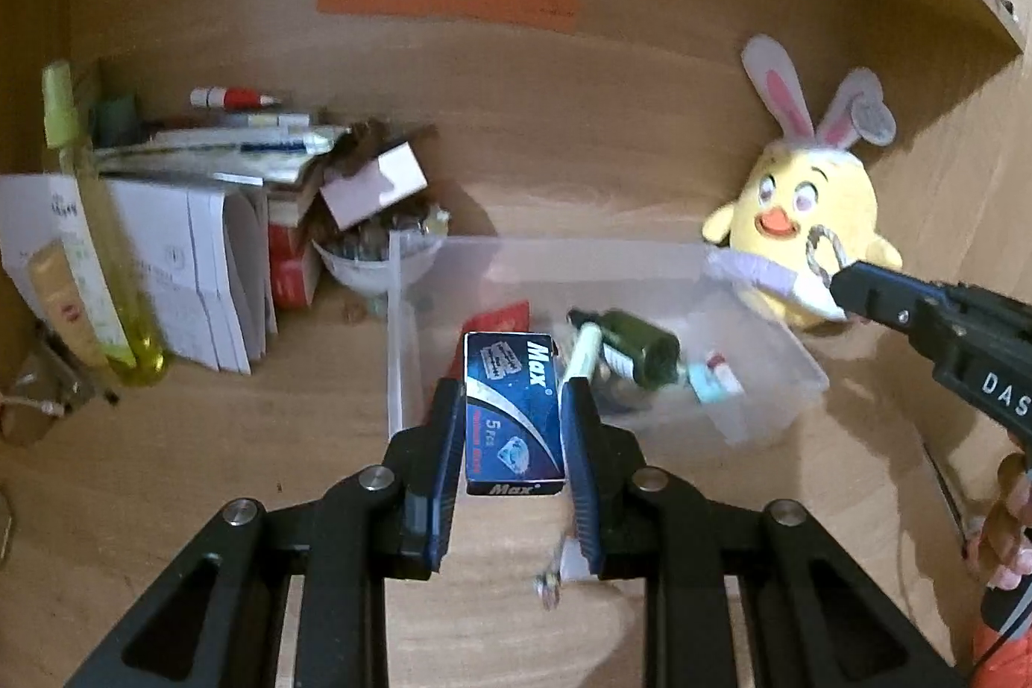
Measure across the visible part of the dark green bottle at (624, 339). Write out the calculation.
Real span: about 3.9 cm
Edge pixels: (611, 368), (636, 316)
Span in pixels = sqrt((636 - 611)^2 + (368 - 316)^2) = 58 px
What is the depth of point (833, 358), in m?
0.376
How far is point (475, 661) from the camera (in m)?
0.157
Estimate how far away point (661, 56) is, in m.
0.364
